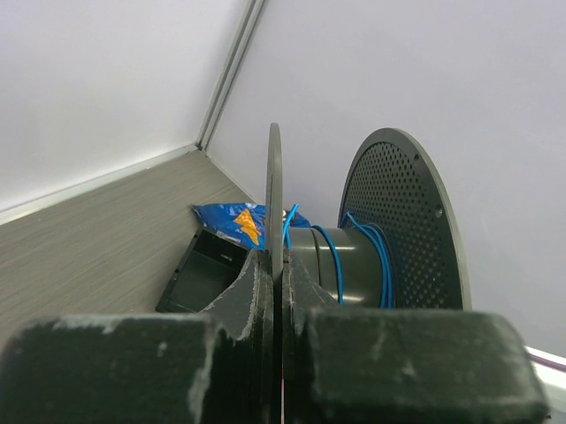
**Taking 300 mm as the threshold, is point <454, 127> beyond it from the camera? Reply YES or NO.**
YES.

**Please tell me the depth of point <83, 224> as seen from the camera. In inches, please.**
Roughly 26.5 in.

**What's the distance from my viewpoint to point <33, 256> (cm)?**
Roughly 59.4 cm.

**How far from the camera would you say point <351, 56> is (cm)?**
Roughly 70.5 cm.

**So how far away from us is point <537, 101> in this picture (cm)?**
Roughly 57.7 cm.

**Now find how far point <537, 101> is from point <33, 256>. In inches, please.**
Roughly 35.4 in.

